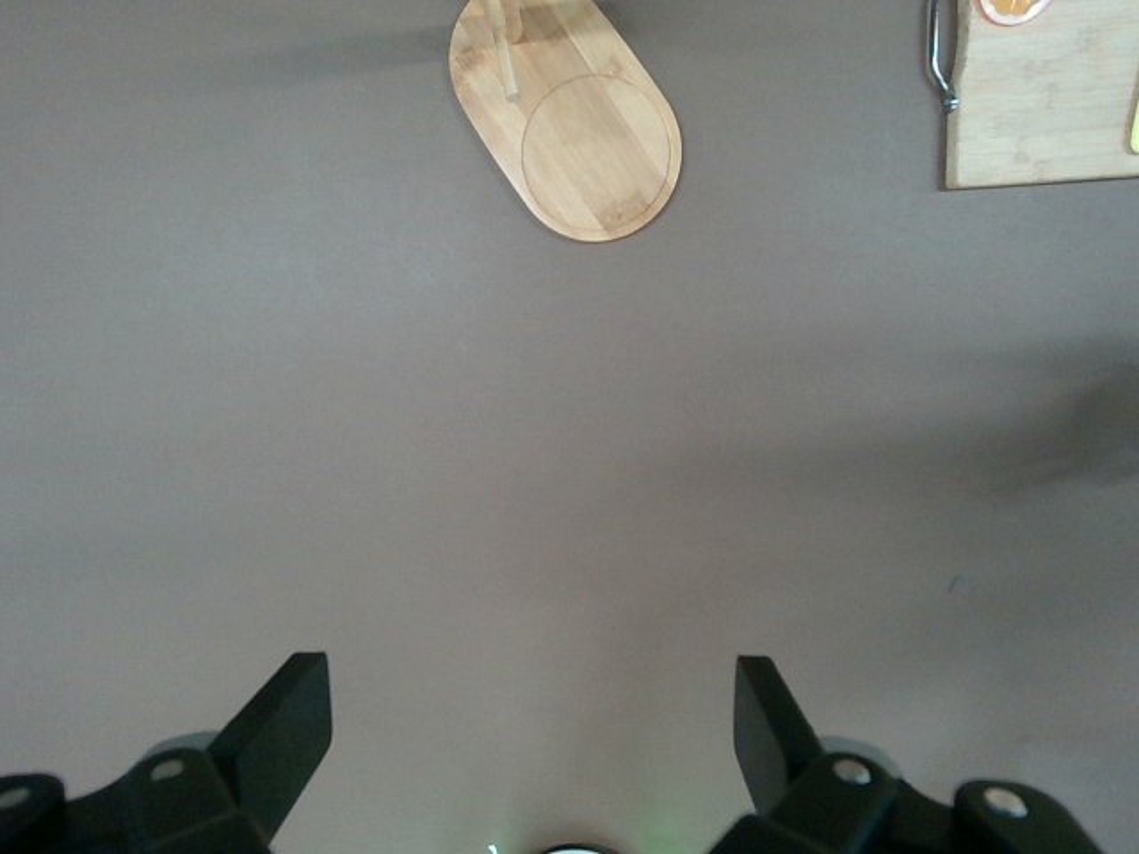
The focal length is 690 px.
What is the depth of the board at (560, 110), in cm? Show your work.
Actual size ≈ 13.7 cm
Endpoints: (493, 159), (636, 57)
Size in pixels = √((636 − 493)² + (159 − 57)²) = 176 px
Distance = focal length × actual size / size in pixels = 690 × 13.7 / 176 = 53.7 cm
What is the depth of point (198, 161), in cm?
56.5
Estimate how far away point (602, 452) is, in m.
0.61
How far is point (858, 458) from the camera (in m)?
0.61
